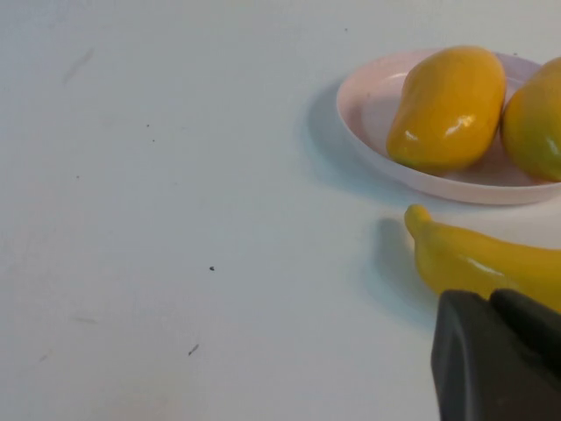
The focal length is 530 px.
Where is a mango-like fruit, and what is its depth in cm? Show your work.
Pixel: (444, 124)
Edge pixels: (402, 94), (497, 123)
Apparent span = sqrt((497 - 402)**2 + (123 - 94)**2) = 99 px
Physical span ~ 5.9 cm
Depth = focal length * physical span / apparent span = 530 * 5.9 / 99 = 31.6 cm
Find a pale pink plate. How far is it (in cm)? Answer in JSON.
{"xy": [369, 94], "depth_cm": 41.0}
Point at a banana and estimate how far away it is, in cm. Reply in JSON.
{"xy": [457, 258], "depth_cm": 24.7}
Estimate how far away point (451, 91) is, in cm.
31.5
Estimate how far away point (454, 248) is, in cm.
25.0
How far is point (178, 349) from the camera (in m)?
0.252
